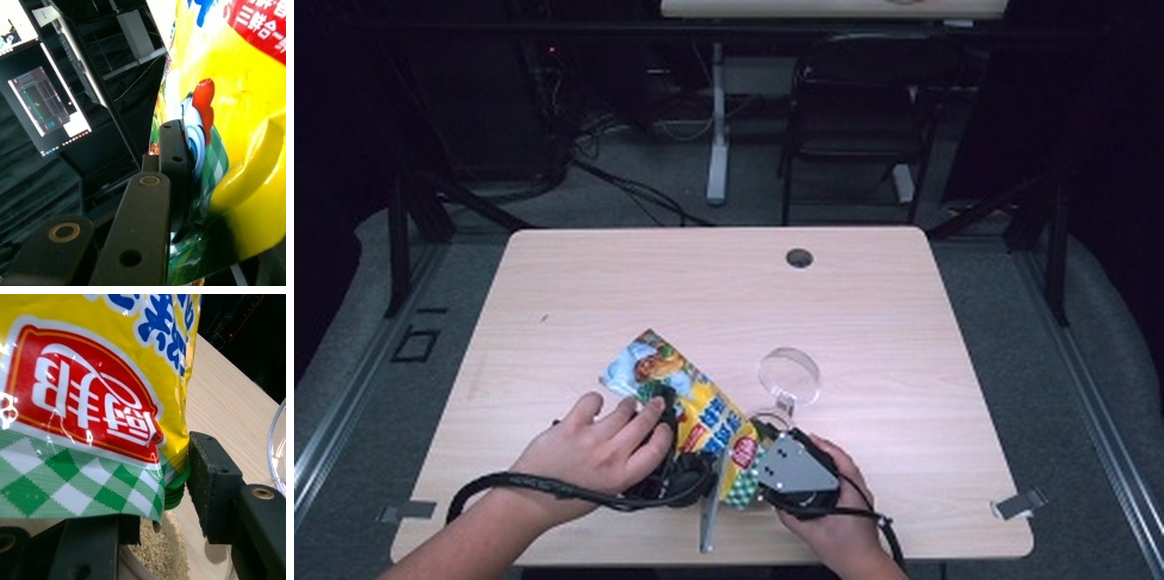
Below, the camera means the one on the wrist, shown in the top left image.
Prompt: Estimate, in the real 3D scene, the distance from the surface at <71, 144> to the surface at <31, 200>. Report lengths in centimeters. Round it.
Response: I'd say 76 cm.

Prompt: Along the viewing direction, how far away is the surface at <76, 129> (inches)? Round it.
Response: I'd say 70 in.

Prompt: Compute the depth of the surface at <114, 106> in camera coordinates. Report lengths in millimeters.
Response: About 1252 mm.

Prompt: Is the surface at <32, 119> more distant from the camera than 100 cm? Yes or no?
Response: Yes.

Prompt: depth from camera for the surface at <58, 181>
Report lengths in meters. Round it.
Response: 2.24 m from the camera.

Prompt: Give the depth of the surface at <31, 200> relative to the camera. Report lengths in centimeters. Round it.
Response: 224 cm, roughly.

